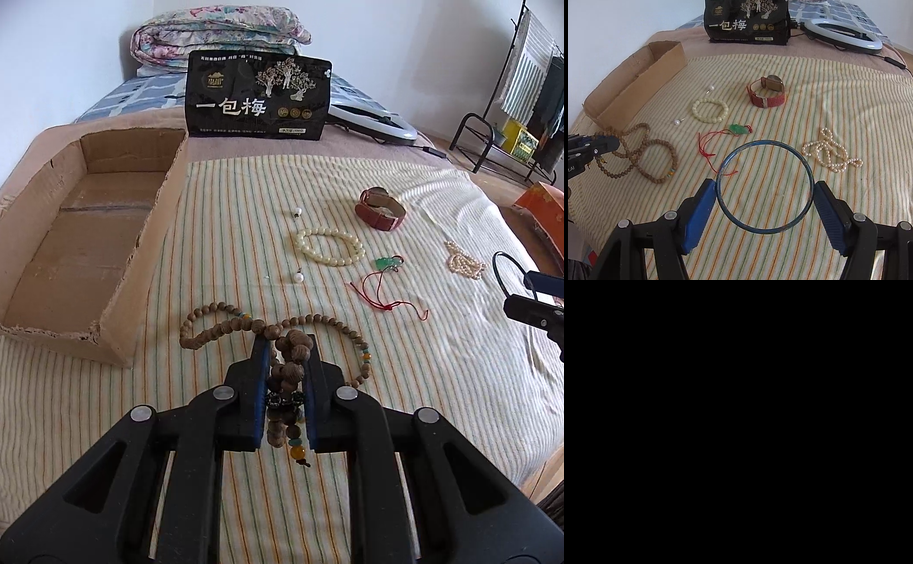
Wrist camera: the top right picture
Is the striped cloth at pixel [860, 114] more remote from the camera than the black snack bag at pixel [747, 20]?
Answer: no
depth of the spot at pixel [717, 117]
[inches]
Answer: ~9.9 inches
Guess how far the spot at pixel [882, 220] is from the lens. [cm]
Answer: ~13.0 centimeters
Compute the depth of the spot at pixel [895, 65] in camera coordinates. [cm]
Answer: ~28.8 centimeters
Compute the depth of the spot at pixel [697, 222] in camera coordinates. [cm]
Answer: ~7.5 centimeters
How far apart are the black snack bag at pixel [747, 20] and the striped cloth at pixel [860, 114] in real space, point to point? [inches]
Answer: ~13.8 inches
